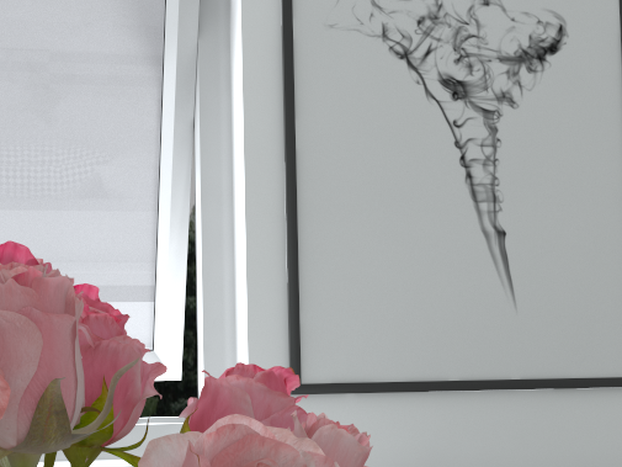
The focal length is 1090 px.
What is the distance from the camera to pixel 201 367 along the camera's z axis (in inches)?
85.0

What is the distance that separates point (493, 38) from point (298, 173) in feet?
1.59

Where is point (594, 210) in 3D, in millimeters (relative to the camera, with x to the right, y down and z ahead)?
(562, -45, 2202)

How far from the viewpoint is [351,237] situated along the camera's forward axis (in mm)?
2081

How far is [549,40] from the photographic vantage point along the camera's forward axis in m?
2.23

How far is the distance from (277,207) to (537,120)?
0.56m

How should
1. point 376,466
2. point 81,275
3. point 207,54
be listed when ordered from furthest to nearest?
point 81,275 → point 207,54 → point 376,466

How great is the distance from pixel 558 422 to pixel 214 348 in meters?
0.69

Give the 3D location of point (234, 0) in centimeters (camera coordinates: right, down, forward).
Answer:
(-15, -46, 218)

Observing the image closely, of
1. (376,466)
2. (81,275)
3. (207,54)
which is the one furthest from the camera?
(81,275)

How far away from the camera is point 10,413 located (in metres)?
0.34

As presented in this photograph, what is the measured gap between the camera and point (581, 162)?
87.1 inches

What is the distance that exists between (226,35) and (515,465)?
103 centimetres

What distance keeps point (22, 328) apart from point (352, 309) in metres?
1.73

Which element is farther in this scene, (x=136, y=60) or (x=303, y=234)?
(x=136, y=60)

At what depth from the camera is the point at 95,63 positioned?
222 cm

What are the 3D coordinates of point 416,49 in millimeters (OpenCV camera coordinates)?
(205, -355, 2164)

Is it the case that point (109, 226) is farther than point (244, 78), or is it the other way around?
point (109, 226)

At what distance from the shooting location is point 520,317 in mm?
2135

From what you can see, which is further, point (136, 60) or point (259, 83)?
point (136, 60)

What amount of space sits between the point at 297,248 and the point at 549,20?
703 mm

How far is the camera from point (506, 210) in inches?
85.0

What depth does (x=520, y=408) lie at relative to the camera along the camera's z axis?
2119 millimetres
